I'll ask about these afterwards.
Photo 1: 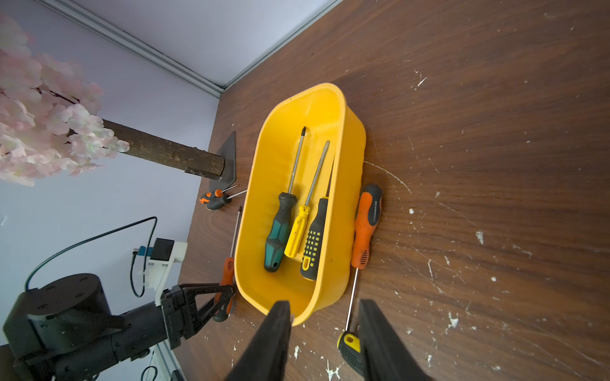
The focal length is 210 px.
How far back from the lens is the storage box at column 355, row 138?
23.9cm
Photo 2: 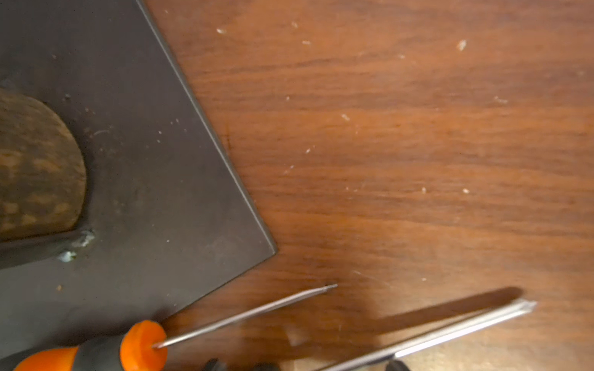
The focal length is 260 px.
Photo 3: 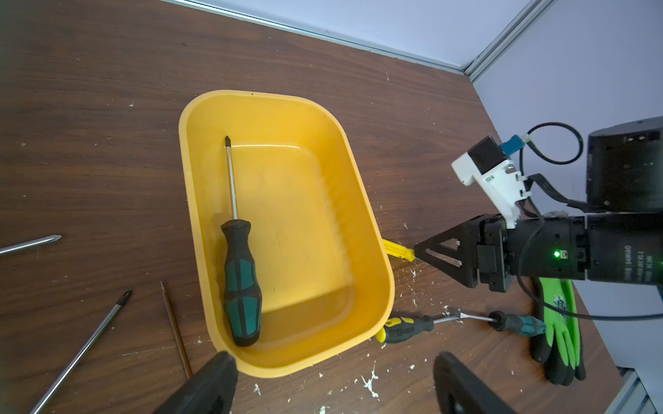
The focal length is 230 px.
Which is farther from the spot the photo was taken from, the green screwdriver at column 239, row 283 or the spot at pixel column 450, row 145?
the spot at pixel column 450, row 145
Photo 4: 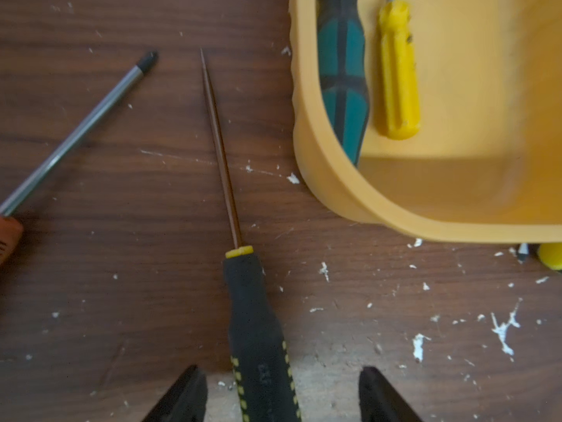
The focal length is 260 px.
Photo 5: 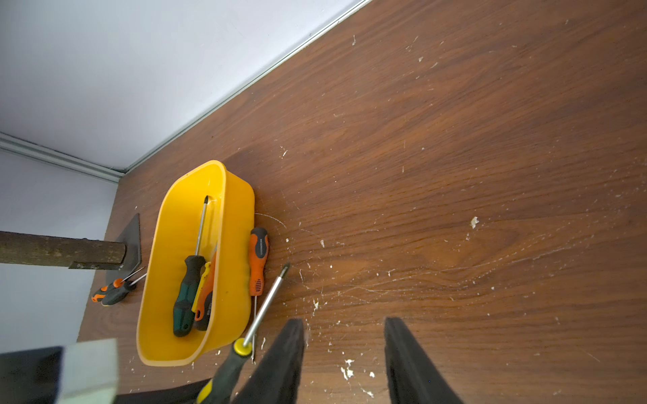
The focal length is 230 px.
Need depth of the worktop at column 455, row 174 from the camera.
23.4cm
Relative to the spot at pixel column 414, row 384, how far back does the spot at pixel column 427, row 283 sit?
15.6cm
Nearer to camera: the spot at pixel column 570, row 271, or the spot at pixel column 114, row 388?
the spot at pixel column 114, row 388
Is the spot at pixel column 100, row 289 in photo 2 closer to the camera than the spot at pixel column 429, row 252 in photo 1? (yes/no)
yes
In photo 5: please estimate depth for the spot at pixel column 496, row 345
18.2cm
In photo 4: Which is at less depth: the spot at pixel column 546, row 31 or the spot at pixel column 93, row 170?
the spot at pixel column 93, row 170
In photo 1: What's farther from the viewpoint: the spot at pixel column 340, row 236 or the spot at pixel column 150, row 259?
the spot at pixel column 150, row 259
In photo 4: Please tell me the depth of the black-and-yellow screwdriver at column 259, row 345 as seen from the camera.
10.7cm
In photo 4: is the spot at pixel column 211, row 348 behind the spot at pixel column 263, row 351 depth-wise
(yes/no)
yes
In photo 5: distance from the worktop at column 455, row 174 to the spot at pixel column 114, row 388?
28.6cm
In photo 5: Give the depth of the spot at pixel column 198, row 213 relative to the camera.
42.5cm
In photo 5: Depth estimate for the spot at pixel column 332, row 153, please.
32.3cm
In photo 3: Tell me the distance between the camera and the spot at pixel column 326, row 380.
23.7cm
